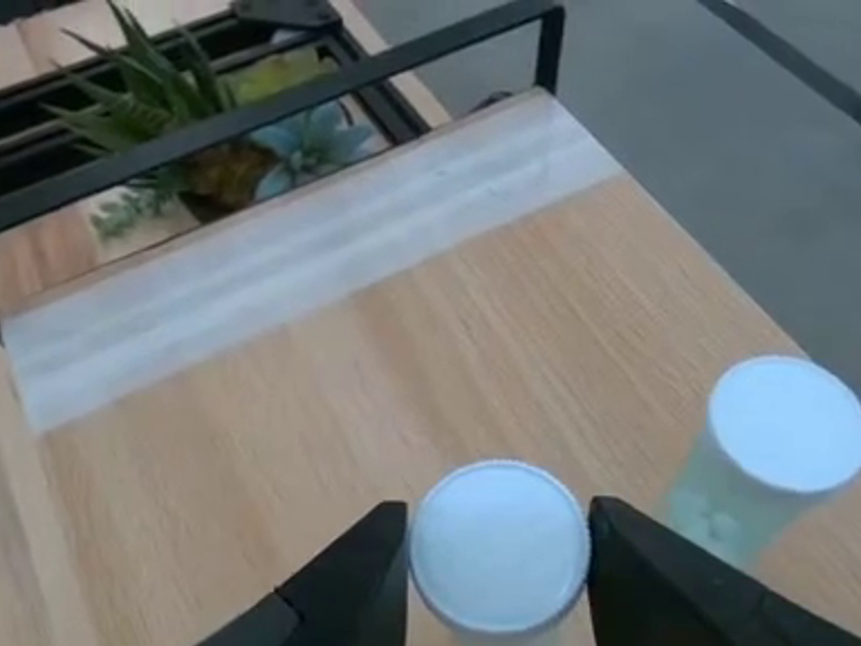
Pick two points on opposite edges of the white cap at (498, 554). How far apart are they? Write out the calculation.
Real span ≈ 2.4 cm
Endpoints: (498, 460), (498, 633)
Apparent span = 633 − 460 = 173 px
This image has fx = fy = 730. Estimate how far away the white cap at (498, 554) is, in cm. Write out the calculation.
Depth = focal length × real span ÷ apparent span = 730 × 2.4 ÷ 173 = 10.1 cm
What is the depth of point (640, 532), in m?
0.091
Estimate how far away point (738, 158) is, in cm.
154.2
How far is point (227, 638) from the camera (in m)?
0.064
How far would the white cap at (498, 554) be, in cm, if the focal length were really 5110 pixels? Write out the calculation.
Depth = focal length × real span ÷ apparent span = 5110 × 2.4 ÷ 173 = 70.9 cm
